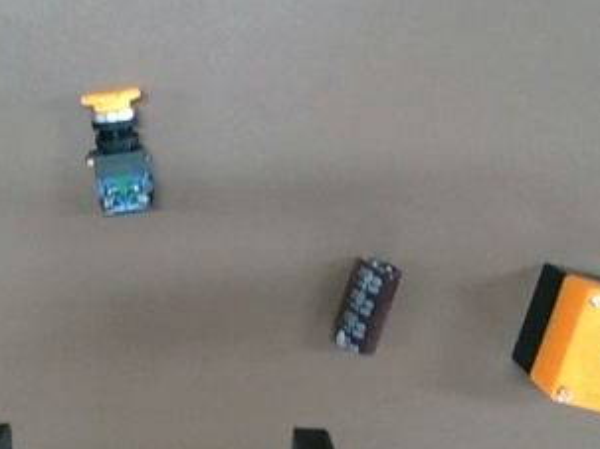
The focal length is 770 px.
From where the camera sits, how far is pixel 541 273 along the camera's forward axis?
57.2cm

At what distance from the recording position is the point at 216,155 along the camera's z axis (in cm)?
51.7

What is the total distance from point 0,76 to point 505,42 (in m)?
0.338

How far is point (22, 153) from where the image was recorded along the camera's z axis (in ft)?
1.632

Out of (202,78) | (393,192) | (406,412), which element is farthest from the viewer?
(406,412)

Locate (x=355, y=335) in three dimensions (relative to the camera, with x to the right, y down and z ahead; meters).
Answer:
(0.036, 0.075, 0.534)

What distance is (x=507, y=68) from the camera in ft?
1.747

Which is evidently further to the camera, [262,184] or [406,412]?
[406,412]

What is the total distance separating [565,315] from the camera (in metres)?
0.531

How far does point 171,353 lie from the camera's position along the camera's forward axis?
1.792 ft

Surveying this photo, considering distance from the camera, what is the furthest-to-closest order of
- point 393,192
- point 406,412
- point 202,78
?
point 406,412 → point 393,192 → point 202,78

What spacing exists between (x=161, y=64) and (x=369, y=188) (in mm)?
166

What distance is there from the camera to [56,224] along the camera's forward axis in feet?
1.681

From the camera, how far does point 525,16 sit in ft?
1.725

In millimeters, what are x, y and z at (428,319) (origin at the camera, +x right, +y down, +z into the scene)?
(90, 68, 568)

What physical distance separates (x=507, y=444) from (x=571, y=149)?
0.735 feet

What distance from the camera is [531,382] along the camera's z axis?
0.591 m

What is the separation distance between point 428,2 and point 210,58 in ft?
0.488

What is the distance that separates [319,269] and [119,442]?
0.635ft

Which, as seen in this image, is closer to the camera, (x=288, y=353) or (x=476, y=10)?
(x=476, y=10)

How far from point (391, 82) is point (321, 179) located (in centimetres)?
8.0

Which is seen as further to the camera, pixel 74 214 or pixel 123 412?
pixel 123 412

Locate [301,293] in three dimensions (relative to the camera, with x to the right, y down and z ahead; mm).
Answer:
(0, 49, 550)
